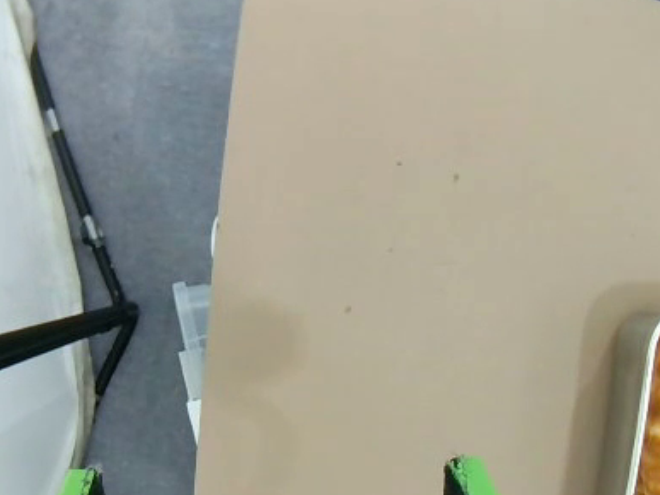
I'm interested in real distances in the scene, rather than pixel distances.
point column 418, row 277 to point column 553, row 69 dist: 151 mm
lens-to-point column 483, row 408 distance: 341 mm
point column 137, row 250 distance from lens: 1173 mm
depth at point column 418, row 277: 339 mm
estimated depth of point column 659, row 265: 350 mm
distance from camera to point column 536, row 251: 344 mm
